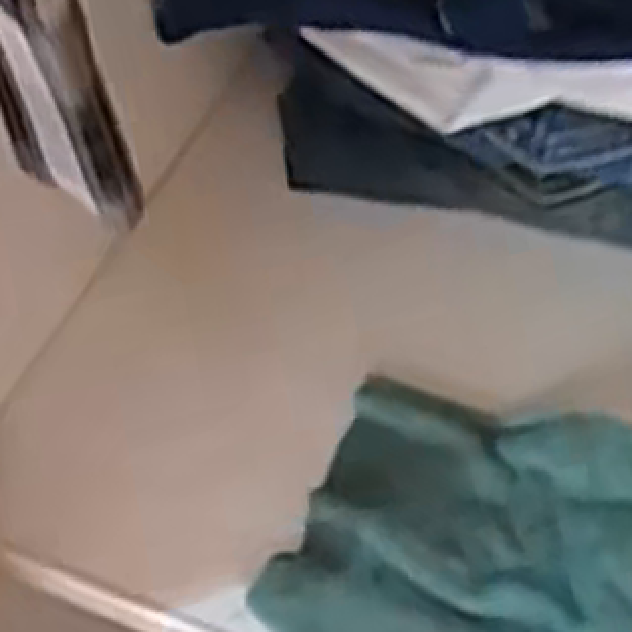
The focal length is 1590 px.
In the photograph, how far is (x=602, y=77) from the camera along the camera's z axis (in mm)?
604

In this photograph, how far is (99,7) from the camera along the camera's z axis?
0.520m

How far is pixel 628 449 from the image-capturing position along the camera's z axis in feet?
1.915

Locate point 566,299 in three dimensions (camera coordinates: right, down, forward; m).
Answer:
(0.104, -0.007, 0.657)

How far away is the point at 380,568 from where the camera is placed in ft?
1.887

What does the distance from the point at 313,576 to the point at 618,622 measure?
110 mm

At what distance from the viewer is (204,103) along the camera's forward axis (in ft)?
2.340

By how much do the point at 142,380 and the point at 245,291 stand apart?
6.3cm

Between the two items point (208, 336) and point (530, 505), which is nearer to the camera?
point (530, 505)

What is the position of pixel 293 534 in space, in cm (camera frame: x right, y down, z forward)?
(-0.8, 8.0, 58.9)

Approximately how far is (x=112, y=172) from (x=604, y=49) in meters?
0.272

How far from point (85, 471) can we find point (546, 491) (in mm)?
175

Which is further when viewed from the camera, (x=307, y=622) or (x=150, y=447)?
(x=150, y=447)

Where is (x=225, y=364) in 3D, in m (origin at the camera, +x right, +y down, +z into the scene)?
(-0.037, 0.020, 0.649)

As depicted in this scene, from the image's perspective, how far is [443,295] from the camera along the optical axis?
26.22 inches

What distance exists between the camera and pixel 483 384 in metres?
0.640

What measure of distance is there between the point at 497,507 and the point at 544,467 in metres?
0.024

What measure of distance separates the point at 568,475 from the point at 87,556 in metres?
0.180

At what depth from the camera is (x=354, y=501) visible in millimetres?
596

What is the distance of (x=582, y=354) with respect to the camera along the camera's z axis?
64.1 centimetres

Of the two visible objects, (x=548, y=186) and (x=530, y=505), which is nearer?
(x=530, y=505)
